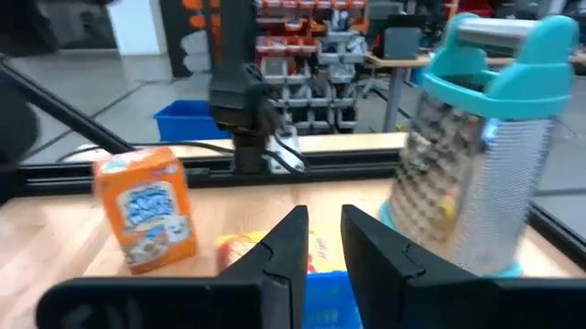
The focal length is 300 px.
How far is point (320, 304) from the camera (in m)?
0.252
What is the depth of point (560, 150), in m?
2.467
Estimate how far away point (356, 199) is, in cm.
43.2
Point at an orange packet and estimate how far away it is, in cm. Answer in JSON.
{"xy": [147, 209], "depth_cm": 29.1}
